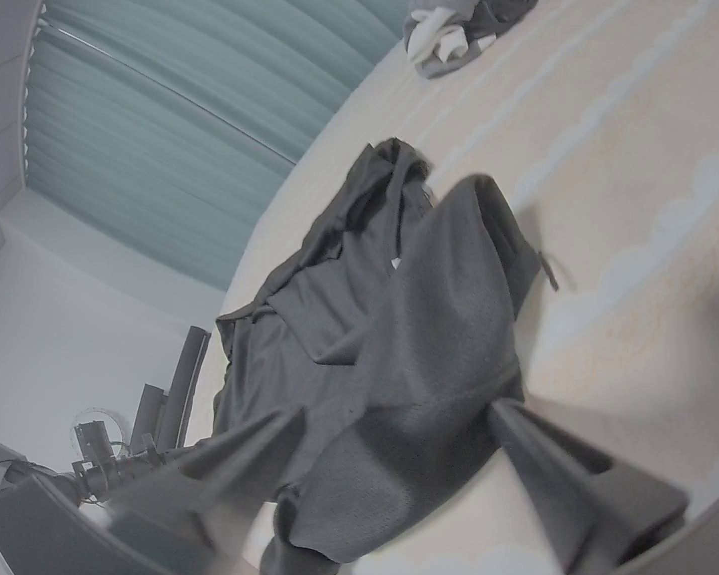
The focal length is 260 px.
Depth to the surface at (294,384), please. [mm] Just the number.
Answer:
228
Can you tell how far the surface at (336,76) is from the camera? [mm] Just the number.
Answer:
1187
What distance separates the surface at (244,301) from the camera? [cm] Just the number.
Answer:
67.0
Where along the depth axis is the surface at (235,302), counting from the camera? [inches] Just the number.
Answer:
31.6
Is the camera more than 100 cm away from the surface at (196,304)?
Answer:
yes
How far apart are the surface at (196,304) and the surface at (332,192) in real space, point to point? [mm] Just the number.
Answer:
2525
